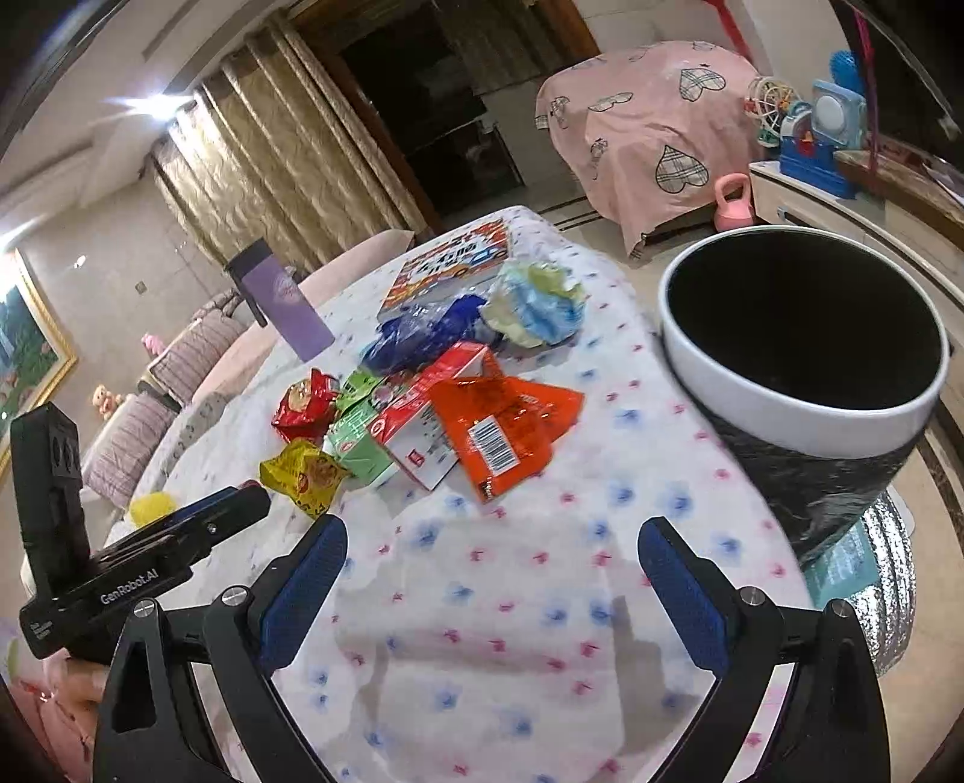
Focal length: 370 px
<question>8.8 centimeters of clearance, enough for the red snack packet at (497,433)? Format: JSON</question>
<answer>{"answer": true}</answer>
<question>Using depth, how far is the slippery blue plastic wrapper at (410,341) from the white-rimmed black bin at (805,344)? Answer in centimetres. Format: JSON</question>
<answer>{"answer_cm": 32.9}</answer>
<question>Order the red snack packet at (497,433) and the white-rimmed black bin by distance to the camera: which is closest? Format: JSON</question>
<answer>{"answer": "red snack packet"}</answer>
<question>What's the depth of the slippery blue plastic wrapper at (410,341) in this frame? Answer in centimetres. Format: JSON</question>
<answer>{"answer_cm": 24.5}</answer>
